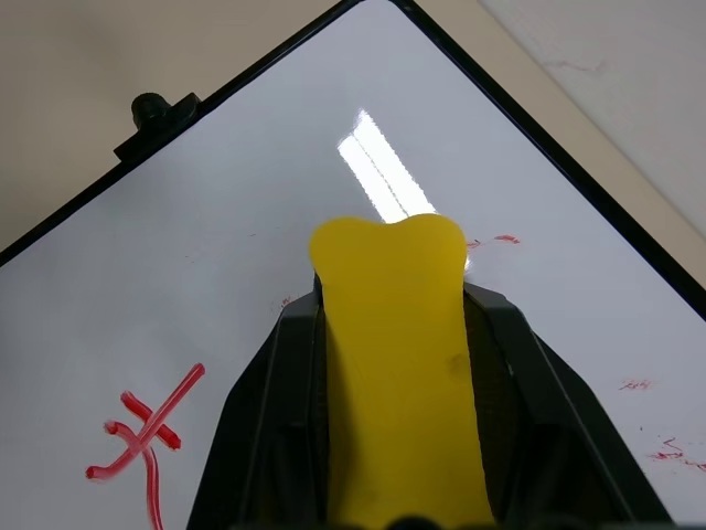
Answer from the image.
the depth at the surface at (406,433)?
Somewhere near 76 mm.

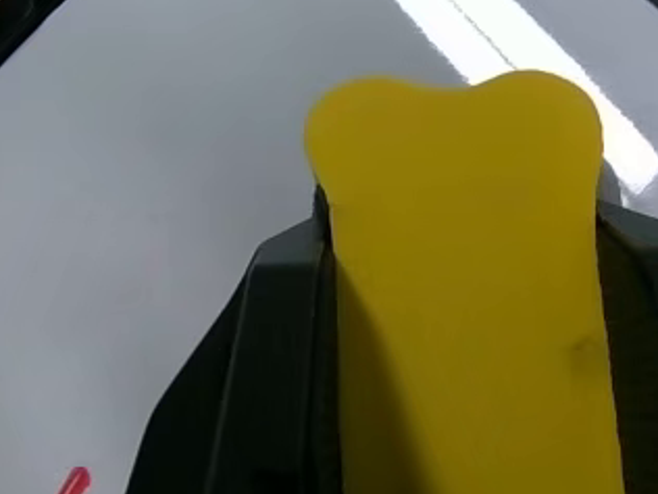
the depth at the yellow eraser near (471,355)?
Somewhere near 86 mm.

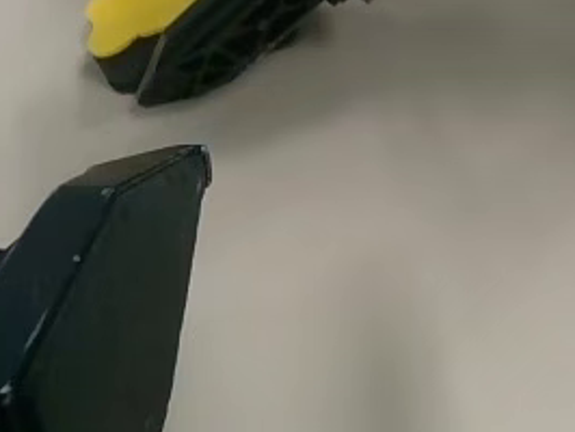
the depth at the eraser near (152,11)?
Somewhere near 298 mm.

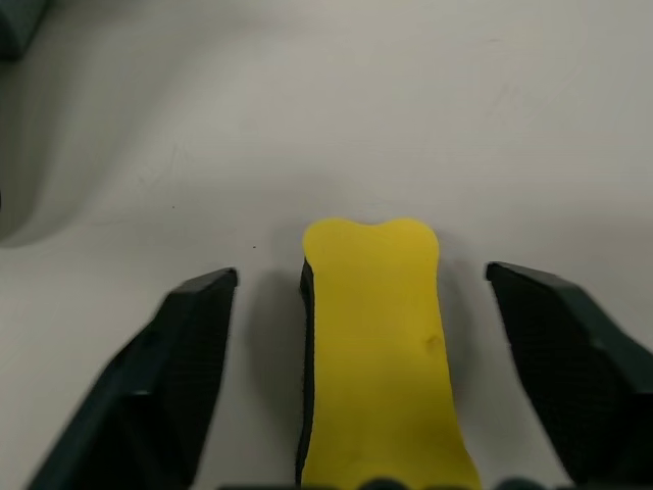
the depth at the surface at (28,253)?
Somewhere near 116 mm.

